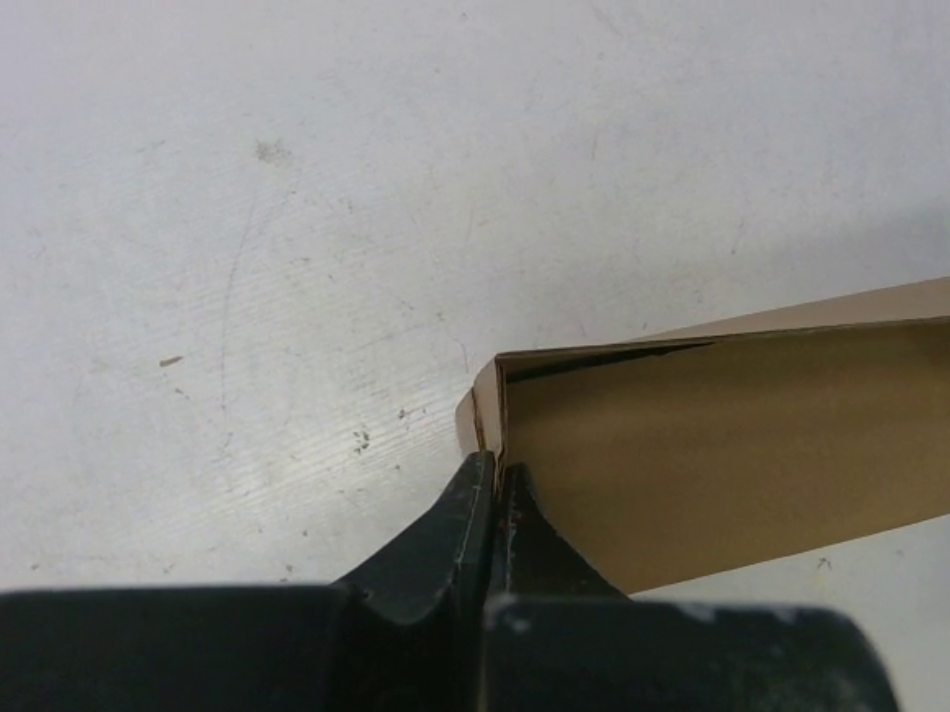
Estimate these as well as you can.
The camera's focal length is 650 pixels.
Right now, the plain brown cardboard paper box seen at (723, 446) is 8.0 centimeters from the gripper tips.
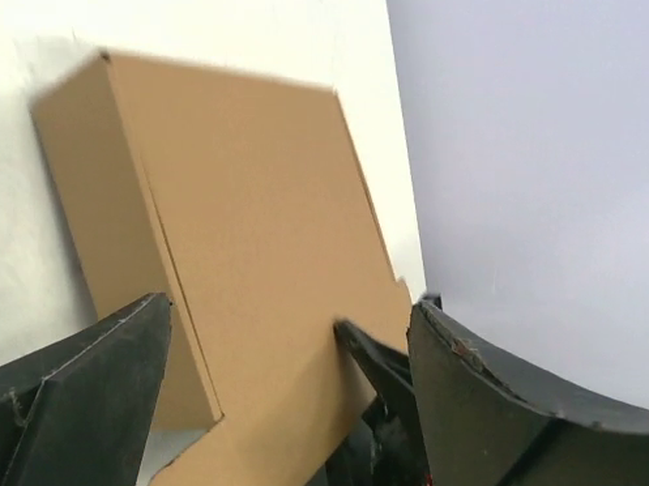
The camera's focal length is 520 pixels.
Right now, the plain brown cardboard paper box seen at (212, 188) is 14.1 centimeters from the gripper tips.
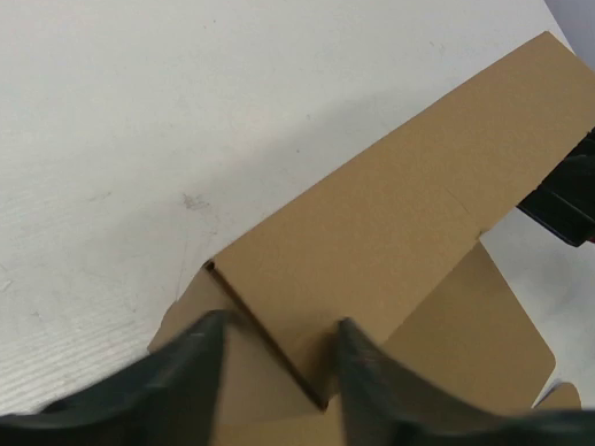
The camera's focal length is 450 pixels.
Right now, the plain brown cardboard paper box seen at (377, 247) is 4.4 centimeters from the gripper tips.
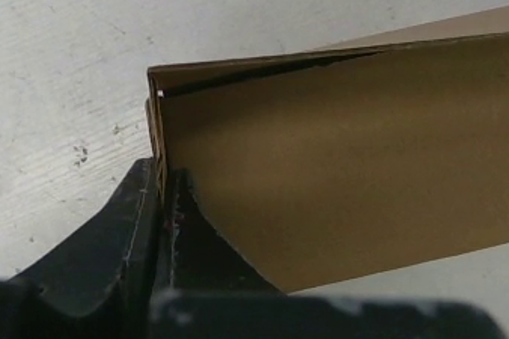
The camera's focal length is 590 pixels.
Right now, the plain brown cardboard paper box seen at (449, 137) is 9.9 centimeters from the gripper tips.
